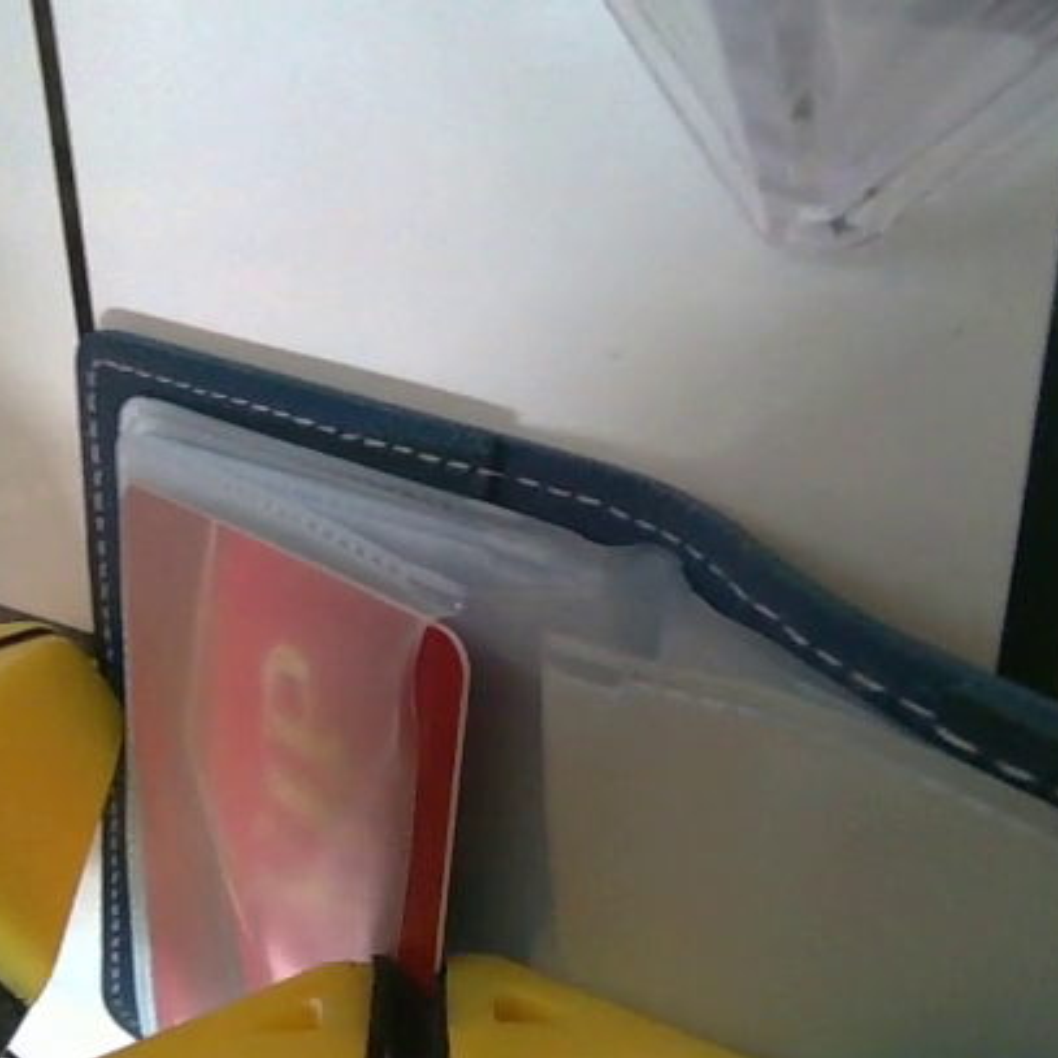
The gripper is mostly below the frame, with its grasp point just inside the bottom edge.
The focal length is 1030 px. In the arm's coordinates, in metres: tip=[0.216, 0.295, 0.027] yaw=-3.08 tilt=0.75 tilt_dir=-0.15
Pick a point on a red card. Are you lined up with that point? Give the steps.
Red card: pixel (435, 755)
Going straight down, the gripper lands at: (406, 1013)
Offset right in the picture ≈ 0.004 m
Offset up in the picture ≈ 0.027 m
Picture right, in the arm's axes = (cos(yaw), sin(yaw)) = (cos(-3.08), sin(-3.08)) = (-0.998, -0.062)
Picture up, in the arm's axes = (-sin(yaw), cos(yaw)) = (0.062, -0.998)
Move = offset right · picture right + offset up · picture up = 0.004 · (-0.998, -0.062) + 0.027 · (0.062, -0.998) = (-0.002, -0.027) m
Goal = tip + move = (0.216, 0.295) + (-0.002, -0.027) = (0.214, 0.268) m
Length of the move = √((-0.002)² + (-0.027)²) = 0.027 m
Lined up (within 0.02 m)? 0.027 ≥ 0.02, so no
